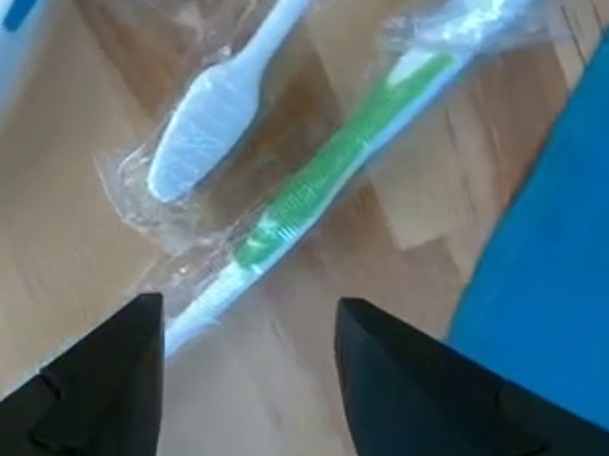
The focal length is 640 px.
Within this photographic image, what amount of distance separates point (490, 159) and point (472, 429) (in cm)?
8.6

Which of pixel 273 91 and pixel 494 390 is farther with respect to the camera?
pixel 273 91

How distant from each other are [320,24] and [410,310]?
0.067 meters

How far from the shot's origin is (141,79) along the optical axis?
13.7cm

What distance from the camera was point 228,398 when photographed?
0.508 feet

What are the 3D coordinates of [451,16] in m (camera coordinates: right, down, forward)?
(0.025, -0.036, 0.114)

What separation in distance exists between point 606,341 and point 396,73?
0.077 metres

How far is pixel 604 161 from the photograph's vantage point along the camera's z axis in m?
0.142

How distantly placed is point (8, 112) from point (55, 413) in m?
0.098

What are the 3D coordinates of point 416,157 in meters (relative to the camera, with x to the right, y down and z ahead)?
(0.023, -0.015, 0.142)

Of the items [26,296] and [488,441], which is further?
[26,296]

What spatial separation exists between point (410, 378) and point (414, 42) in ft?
0.228

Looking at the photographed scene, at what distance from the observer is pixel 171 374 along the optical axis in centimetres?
15.3

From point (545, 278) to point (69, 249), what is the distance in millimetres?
108

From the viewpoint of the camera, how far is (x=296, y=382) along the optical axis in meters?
0.154

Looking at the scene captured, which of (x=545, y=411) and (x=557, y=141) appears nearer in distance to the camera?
(x=545, y=411)

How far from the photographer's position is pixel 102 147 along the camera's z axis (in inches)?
5.51

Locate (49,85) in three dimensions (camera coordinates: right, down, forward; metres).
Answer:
(-0.058, -0.033, 0.136)

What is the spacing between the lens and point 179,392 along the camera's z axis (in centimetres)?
15.4

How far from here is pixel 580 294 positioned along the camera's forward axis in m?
0.149

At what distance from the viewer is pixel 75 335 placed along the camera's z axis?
0.493 feet
